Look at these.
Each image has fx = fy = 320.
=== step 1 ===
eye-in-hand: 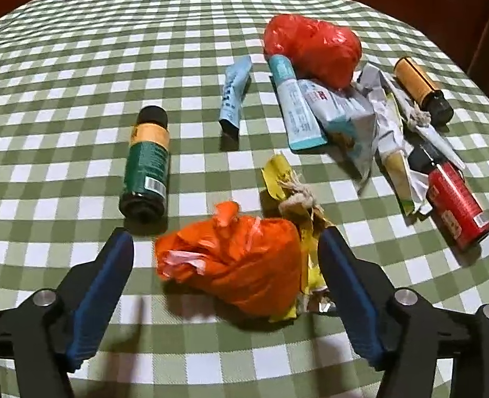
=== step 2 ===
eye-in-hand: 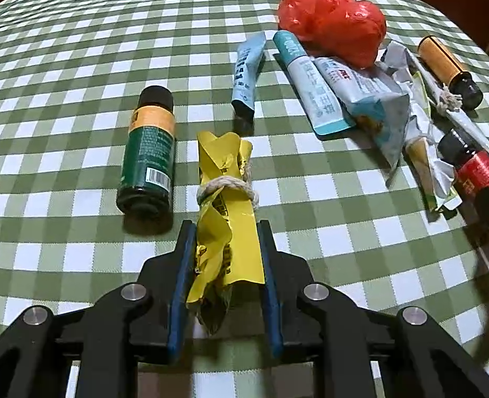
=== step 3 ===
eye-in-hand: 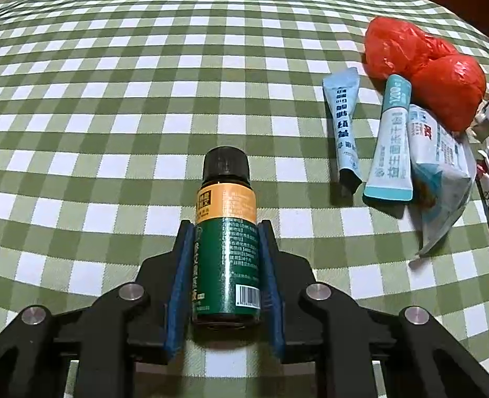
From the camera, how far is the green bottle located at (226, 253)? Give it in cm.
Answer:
10.9 cm
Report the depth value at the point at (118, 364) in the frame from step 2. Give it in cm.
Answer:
5.8 cm
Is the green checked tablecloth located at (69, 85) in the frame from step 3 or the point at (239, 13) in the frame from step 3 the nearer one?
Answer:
the green checked tablecloth located at (69, 85) in the frame from step 3
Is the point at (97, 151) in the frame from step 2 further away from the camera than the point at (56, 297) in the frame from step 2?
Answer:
yes
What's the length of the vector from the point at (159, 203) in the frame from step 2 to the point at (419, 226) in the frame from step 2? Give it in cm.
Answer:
12.5 cm
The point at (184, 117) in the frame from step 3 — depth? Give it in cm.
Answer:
17.0 cm
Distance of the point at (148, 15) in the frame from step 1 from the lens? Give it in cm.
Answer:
34.7 cm
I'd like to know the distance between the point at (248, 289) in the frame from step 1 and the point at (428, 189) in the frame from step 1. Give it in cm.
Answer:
12.7 cm
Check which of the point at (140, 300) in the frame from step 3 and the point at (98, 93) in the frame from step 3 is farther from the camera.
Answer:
the point at (98, 93) in the frame from step 3
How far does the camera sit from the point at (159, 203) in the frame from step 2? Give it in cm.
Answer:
13.4 cm
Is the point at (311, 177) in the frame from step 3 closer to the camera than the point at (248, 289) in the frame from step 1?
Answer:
no
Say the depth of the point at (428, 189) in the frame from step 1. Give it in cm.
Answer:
17.4 cm
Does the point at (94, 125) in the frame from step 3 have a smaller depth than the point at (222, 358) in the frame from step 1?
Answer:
no
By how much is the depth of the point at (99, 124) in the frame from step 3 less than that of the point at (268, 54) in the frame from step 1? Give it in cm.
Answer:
8.9 cm
